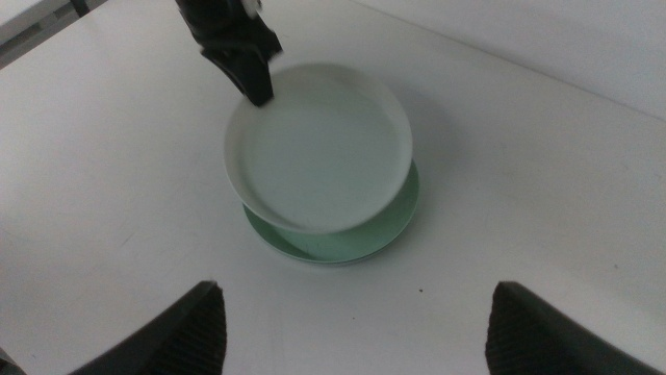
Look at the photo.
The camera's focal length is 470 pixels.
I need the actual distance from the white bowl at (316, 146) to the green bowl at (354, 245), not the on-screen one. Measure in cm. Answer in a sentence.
The distance of the white bowl at (316, 146) from the green bowl at (354, 245) is about 10.8 centimetres.
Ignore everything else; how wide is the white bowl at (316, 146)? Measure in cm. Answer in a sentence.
The physical width of the white bowl at (316, 146) comes out to 18.7 centimetres.
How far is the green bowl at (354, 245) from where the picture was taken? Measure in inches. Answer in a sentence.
The green bowl at (354, 245) appears at a camera distance of 18.3 inches.
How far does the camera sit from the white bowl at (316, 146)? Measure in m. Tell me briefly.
The depth of the white bowl at (316, 146) is 0.485 metres.
